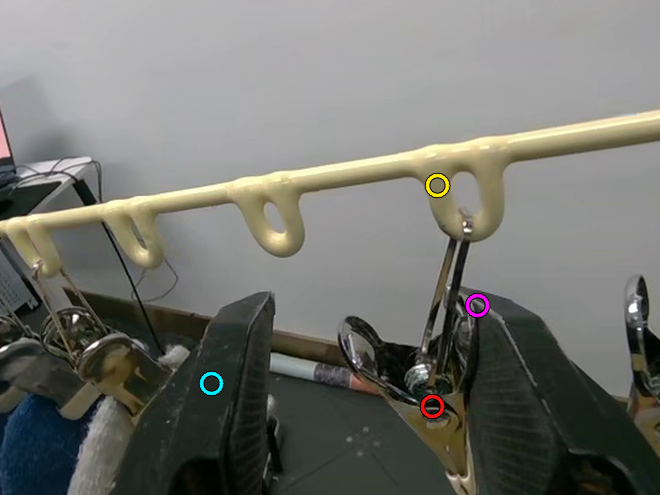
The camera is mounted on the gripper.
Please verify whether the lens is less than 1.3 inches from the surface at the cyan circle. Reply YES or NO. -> NO
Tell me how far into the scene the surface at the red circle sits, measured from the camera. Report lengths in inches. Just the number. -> 3.9
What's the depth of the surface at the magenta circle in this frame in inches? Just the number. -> 3.5
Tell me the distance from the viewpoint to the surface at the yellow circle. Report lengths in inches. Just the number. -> 3.8
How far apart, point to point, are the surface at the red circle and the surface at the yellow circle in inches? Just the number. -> 1.8
